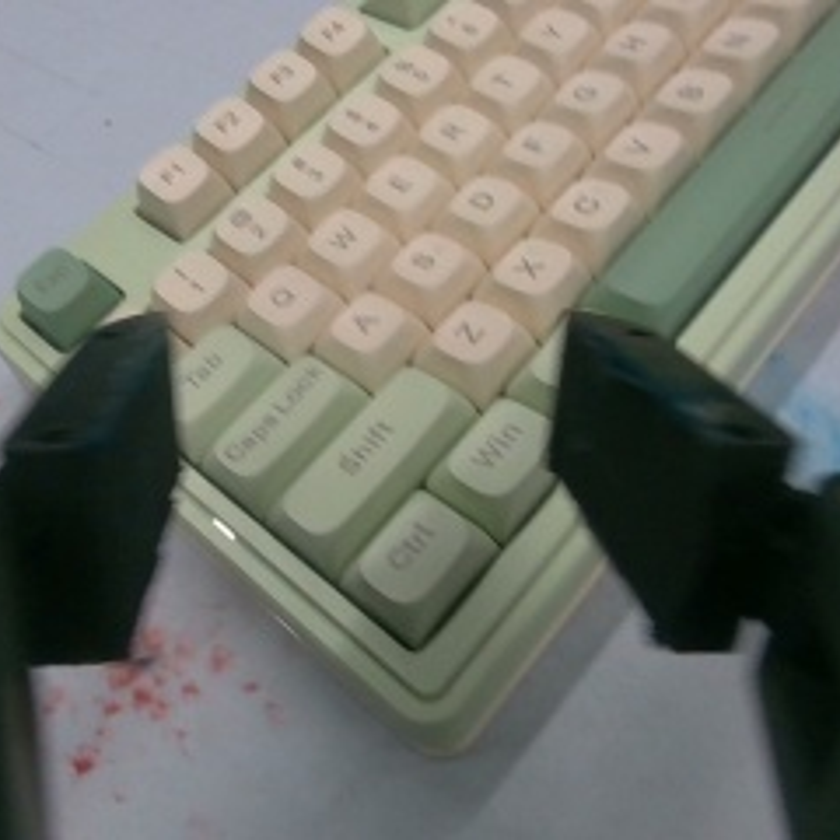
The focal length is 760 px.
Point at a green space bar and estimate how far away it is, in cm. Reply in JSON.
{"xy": [684, 253], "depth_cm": 14.3}
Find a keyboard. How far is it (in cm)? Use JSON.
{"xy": [481, 166], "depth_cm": 17.0}
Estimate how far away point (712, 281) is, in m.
0.145
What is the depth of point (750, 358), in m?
0.146
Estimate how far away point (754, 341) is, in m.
0.142
